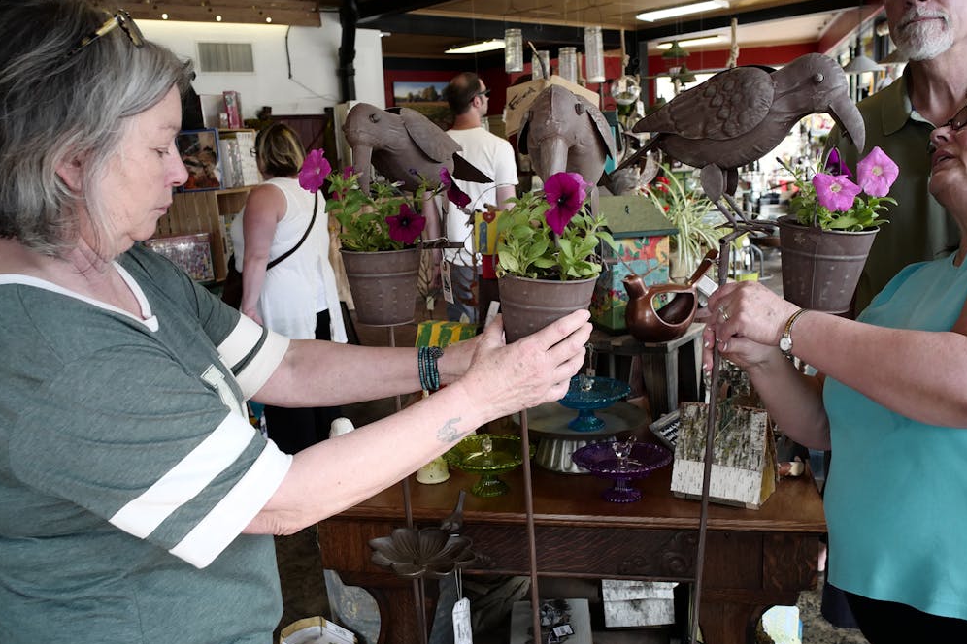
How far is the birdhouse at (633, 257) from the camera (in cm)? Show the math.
Endpoints: (635, 194), (625, 331)
Real size ≈ 35.6 cm
Apparent size = √((635 - 625)² + (331 - 194)²) = 137 px
Focal length ≈ 830 px
Depth = focal length × real size / apparent size = 830 × 35.6 / 137 = 215.7 cm
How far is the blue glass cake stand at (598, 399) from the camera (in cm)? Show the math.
Endpoints: (561, 399), (624, 399)
Real size ≈ 15.4 cm
Apparent size = 624 - 561 = 63 px
Depth = focal length × real size / apparent size = 830 × 15.4 / 63 = 202.9 cm
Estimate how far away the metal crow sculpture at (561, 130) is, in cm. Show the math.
Endpoints: (548, 85), (548, 179)
Real size ≈ 17.5 cm
Apparent size = 179 - 85 = 94 px
Depth = focal length × real size / apparent size = 830 × 17.5 / 94 = 154.5 cm
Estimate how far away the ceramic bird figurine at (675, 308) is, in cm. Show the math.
Endpoints: (715, 250), (635, 340)
Real size ≈ 20.2 cm
Apparent size = √((715 - 635)² + (340 - 250)²) = 120 px
Depth = focal length × real size / apparent size = 830 × 20.2 / 120 = 139.7 cm
